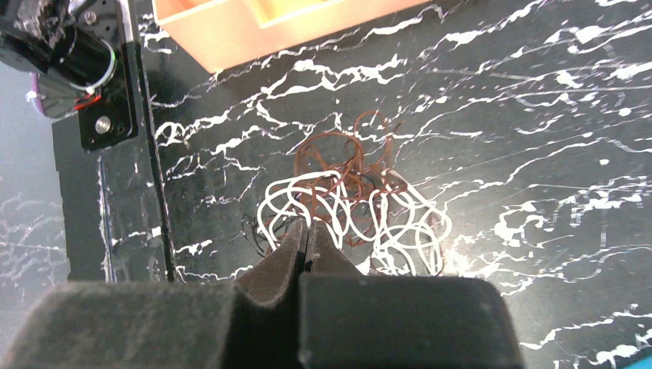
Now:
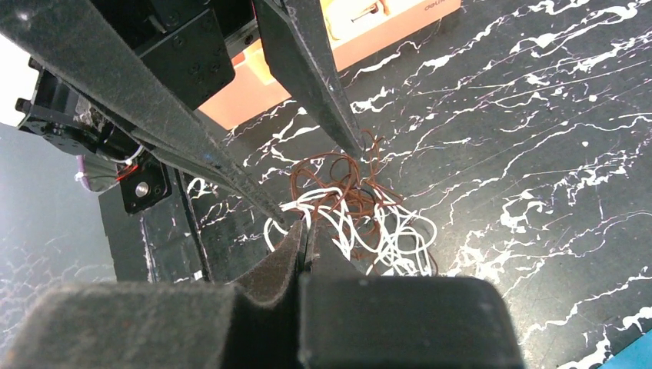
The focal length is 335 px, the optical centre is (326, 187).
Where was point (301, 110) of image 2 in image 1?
[297, 65]
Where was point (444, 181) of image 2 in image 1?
[443, 175]
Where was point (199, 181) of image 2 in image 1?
[170, 126]
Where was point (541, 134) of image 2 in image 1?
[559, 142]
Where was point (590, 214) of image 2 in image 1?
[591, 239]
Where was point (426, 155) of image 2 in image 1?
[429, 143]
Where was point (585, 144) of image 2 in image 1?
[603, 162]
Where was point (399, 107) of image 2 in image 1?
[409, 82]
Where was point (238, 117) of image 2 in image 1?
[224, 60]
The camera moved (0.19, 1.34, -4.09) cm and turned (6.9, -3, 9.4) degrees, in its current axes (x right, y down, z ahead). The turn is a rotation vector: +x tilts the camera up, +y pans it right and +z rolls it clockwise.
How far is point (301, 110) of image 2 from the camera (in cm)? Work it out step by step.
In image 1: (297, 65)
Lens distortion: small
With the camera's turn undone = (297, 65) rotated by (-6.9, 3, -9.4) degrees = (300, 114)
Parallax in y = 114 − 110 = 4 px, too small to triangulate
Depth ≈ 41.1 cm
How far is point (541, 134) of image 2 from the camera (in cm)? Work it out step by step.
In image 1: (559, 142)
Lens distortion: small
With the camera's turn undone = (559, 142) rotated by (-6.9, 3, -9.4) degrees = (574, 142)
Parallax in x = 574 − 541 = 33 px
Pixels from centre = 574 − 326 = 248 px
Depth = (focal length × move right − pixels from centre × move ahead) ÷ parallax = (335 × 0.19 − 248 × (-4.09)) ÷ 33 = (63.65 − (-1014.32)) ÷ 33 = 1077.97 ÷ 33 = 32.7 cm
